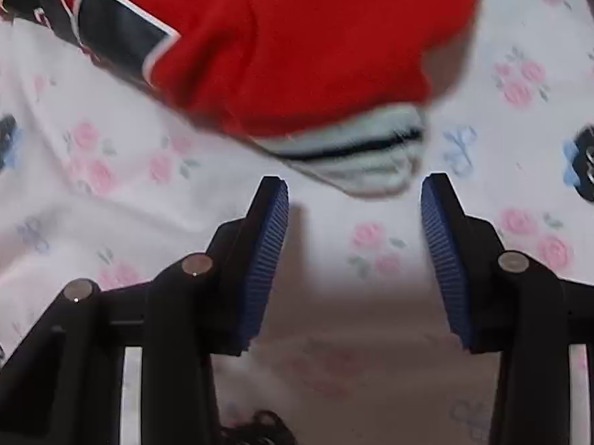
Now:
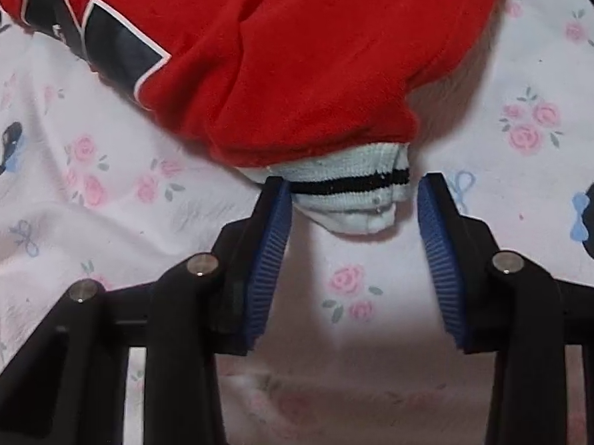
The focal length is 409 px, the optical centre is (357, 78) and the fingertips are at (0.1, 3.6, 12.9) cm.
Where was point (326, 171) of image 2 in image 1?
[348, 135]
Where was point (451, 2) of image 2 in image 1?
out of view
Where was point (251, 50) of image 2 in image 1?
[265, 22]
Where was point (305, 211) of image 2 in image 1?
[323, 176]
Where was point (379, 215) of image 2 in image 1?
[396, 172]
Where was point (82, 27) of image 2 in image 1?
[74, 10]
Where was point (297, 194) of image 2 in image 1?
[320, 158]
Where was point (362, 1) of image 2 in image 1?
out of view
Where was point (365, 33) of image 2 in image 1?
[371, 1]
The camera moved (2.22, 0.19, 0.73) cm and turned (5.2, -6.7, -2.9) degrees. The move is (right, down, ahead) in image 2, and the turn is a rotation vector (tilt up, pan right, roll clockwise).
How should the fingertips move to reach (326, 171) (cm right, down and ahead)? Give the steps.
Same point in image 1: (348, 135)
Lens distortion: small
Corrected for the turn = (348, 135) rotated by (-5.2, 6.7, 2.9) degrees = (392, 174)
Parallax in x = 392 - 326 = 66 px
Pixels from centre = 392 - 357 = 35 px
Depth = (focal length * move right - pixels from centre * move ahead) / parallax = (409 * 2.22 - 35 * 0.73) / 66 = (907.98 - 25.55) / 66 = 882.43 / 66 = 13.4 cm
Right of the camera = (x - centre x) * depth / focal length = (326 - 357) * 13.4 / 409 = -1.0 cm
Down from the camera = (y - centre y) * depth / focal length = (171 - 78) * 13.4 / 409 = 3.0 cm
From the fingertips = (right, down, depth) - fingertips = (-1.0, 3.0, 13.4) - (0.1, 3.6, 12.9) = (-1.1, -0.6, 0.5) cm
Is that point where the fingertips would close? maybe
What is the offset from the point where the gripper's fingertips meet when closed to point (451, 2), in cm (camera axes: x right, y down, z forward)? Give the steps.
Same point in image 1: out of view, so can't triangulate
Estimated depth ≈ 15.4 cm
Right of the camera ≈ 3.7 cm
Down from the camera ≈ -3.0 cm
From the fingertips = (right, down, depth) - fingertips = (3.7, -3.0, 15.4) - (0.1, 3.6, 12.9) = (3.6, -6.6, 2.5) cm
Is that point where the fingertips would close? no
